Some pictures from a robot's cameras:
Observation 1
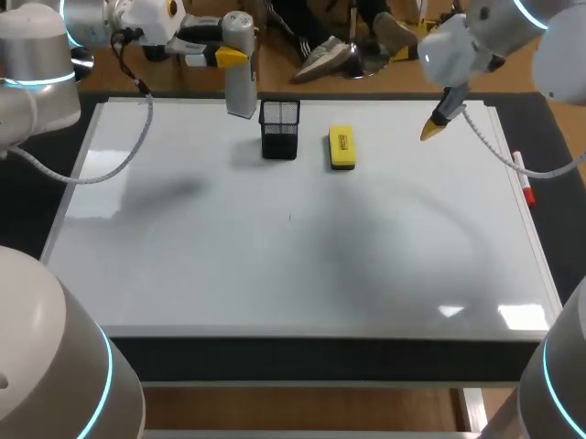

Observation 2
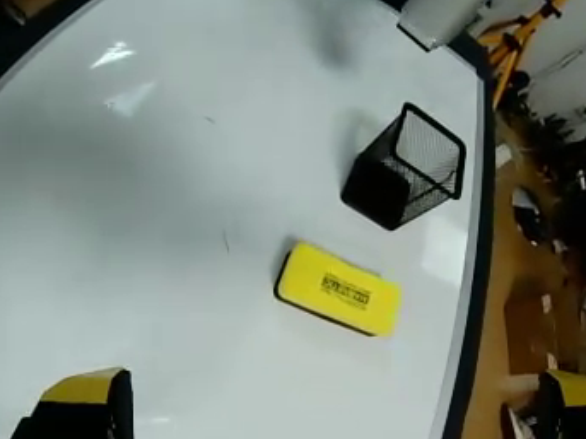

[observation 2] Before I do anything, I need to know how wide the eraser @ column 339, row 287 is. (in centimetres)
5.2
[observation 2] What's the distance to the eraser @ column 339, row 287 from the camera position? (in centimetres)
30.3
